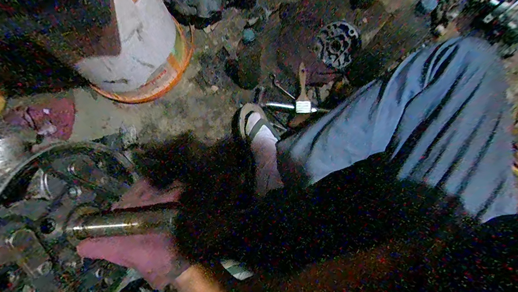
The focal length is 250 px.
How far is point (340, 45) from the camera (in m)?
0.725
